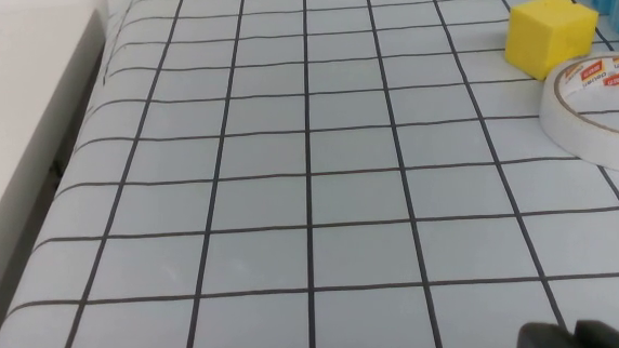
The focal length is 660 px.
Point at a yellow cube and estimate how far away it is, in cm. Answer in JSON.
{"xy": [552, 28], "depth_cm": 38.4}
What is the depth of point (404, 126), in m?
0.38
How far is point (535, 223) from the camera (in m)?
0.31
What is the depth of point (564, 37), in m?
0.39
